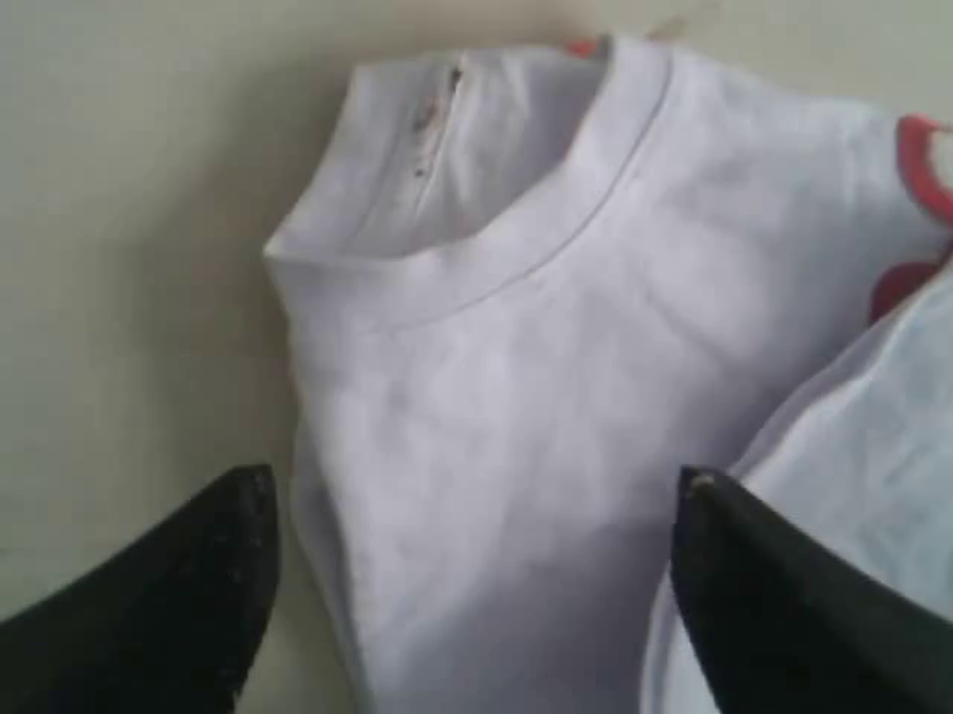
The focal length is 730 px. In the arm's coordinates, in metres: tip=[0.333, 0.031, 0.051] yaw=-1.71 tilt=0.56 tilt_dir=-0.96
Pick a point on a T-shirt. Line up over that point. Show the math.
T-shirt: pixel (487, 350)
Where the gripper would land: (369, 457)
Gap right in the picture ≈ 0.032 m
Gap up in the picture ≈ 0.026 m
Picture right, in the arm's axes = (cos(yaw), sin(yaw)) = (cos(-1.71), sin(-1.71)) = (-0.139, -0.990)
Picture up, in the arm's axes = (-sin(yaw), cos(yaw)) = (0.990, -0.139)
Move = gap right × picture right + gap up × picture up = 0.032 × (-0.139, -0.990) + 0.026 × (0.990, -0.139) = (0.021, -0.035) m
New position = tip + move = (0.333, 0.031) + (0.021, -0.035) = (0.354, -0.004) m
Length of the move = √(0.021² + (-0.035)²) = 0.041 m
Lined up before moving (within 0.02 m)? 0.041 ≥ 0.02, so no
